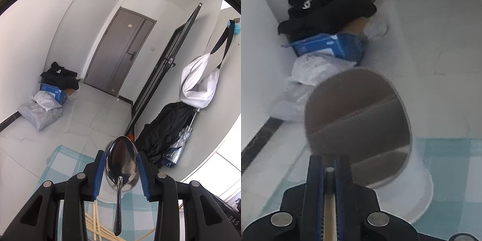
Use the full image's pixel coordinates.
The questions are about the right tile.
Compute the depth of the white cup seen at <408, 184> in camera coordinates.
28.9 centimeters
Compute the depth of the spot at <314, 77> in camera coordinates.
131.4 centimeters
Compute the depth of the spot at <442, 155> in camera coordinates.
39.6 centimeters
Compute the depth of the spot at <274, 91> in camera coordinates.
136.2 centimeters
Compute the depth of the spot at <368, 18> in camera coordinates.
146.8 centimeters
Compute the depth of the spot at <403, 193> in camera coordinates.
29.1 centimeters
